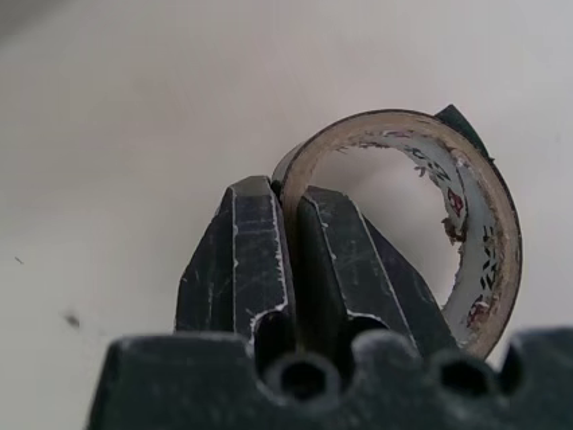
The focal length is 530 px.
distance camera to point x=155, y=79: 11.0 cm
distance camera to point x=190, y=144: 10.9 cm
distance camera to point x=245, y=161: 10.9 cm
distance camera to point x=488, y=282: 10.8 cm
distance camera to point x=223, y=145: 11.0 cm
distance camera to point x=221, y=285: 6.8 cm
